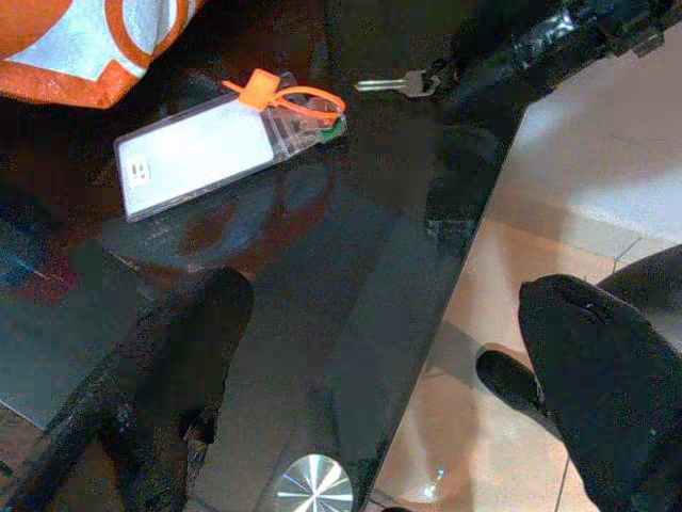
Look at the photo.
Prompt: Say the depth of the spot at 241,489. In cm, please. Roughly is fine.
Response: Maybe 16 centimeters.

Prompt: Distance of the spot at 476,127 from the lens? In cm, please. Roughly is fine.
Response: The spot at 476,127 sits about 22 centimeters away.

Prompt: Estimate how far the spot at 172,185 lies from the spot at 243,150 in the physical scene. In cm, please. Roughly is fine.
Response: Roughly 4 centimeters in a straight line.

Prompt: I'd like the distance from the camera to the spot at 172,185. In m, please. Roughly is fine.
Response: It's 0.22 meters away.

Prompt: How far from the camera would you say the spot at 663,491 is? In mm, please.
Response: 61 millimeters or so.

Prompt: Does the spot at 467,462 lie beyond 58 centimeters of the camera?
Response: Yes

